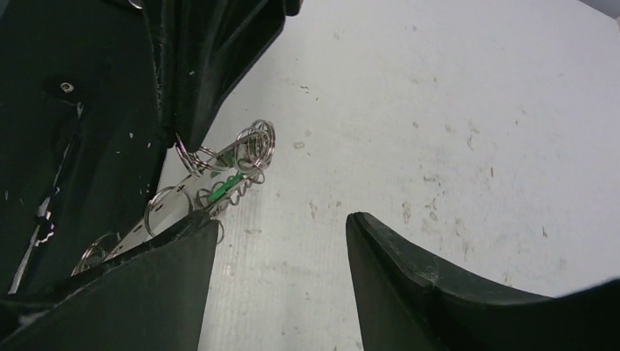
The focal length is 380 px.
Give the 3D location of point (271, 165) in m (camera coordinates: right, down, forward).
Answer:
(-0.034, -0.009, 0.324)

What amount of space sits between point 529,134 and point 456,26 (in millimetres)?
168

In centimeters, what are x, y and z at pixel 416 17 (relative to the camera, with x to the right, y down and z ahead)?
(13.2, -19.6, 47.7)

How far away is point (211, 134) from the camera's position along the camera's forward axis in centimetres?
31.0

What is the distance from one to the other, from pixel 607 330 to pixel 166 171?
0.935ft

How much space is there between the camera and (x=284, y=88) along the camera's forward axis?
0.356 metres

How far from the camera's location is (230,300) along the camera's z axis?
273 millimetres

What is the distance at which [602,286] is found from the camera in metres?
0.036

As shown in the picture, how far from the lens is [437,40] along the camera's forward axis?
0.479 metres

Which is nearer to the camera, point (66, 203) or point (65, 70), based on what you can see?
point (66, 203)

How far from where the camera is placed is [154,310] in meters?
0.076

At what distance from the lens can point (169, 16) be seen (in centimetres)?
12.8

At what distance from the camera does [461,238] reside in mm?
389

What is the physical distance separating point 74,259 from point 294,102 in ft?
0.721

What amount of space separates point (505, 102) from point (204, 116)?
1.500 feet

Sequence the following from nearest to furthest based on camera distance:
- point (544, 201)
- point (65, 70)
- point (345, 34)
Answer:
point (65, 70) → point (345, 34) → point (544, 201)

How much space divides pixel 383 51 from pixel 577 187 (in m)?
0.310

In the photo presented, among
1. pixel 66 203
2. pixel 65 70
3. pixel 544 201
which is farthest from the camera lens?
pixel 544 201

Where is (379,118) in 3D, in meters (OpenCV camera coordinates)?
(0.071, -0.059, 0.395)

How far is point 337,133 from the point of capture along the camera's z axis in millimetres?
366

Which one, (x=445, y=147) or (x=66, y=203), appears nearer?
(x=66, y=203)

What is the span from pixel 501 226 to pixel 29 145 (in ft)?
1.445

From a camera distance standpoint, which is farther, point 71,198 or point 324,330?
point 324,330
